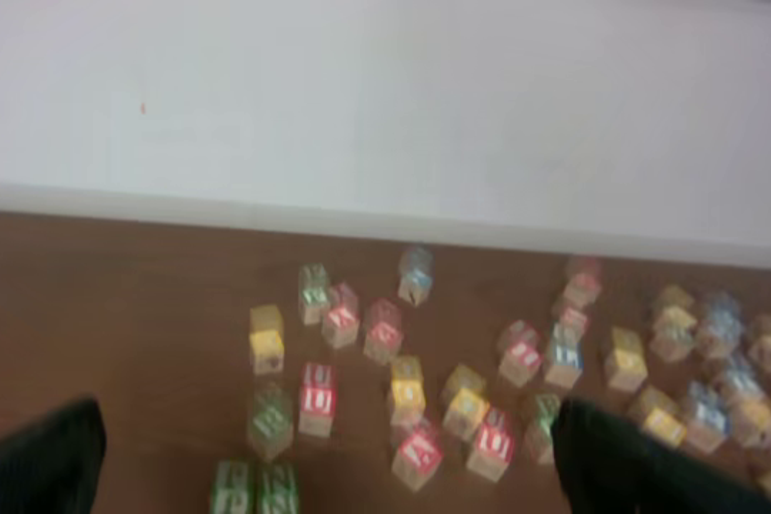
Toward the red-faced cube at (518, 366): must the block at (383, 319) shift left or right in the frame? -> Right.
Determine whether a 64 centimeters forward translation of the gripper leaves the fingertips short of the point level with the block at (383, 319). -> Nope.
